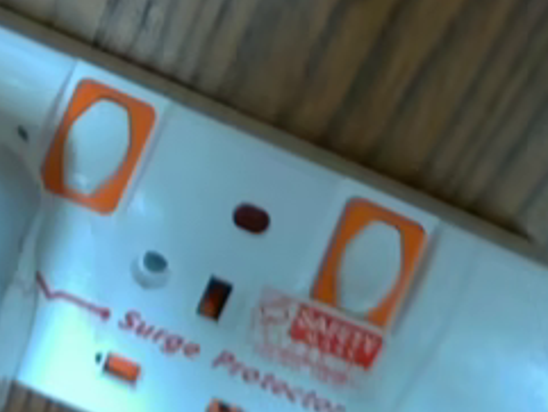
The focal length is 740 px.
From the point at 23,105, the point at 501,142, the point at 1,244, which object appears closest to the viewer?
the point at 1,244

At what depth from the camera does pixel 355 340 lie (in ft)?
0.453

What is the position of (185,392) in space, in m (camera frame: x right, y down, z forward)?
(-0.018, 0.037, 0.144)

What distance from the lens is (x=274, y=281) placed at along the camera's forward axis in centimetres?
13.6

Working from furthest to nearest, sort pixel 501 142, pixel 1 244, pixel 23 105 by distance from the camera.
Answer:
1. pixel 501 142
2. pixel 23 105
3. pixel 1 244

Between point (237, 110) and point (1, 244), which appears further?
point (237, 110)

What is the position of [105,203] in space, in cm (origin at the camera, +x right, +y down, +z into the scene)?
(-3.1, 0.0, 13.3)

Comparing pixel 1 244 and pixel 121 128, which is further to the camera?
pixel 121 128

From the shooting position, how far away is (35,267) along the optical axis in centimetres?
13.3

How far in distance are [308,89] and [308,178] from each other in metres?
0.024

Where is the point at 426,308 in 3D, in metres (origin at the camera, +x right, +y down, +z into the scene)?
(0.028, 0.019, 0.137)

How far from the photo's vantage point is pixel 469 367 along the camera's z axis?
139 mm

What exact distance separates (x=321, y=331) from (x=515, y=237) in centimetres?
4.5

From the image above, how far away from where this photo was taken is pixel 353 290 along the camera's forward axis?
13.6cm

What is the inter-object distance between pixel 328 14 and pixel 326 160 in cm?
2.9

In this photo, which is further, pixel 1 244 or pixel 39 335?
pixel 39 335

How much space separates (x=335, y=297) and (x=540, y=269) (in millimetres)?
38

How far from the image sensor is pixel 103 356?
143 millimetres

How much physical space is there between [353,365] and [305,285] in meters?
0.018

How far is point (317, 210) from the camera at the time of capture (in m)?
0.135

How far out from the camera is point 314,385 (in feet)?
0.464

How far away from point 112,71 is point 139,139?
0.013 metres

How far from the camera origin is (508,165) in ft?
0.503
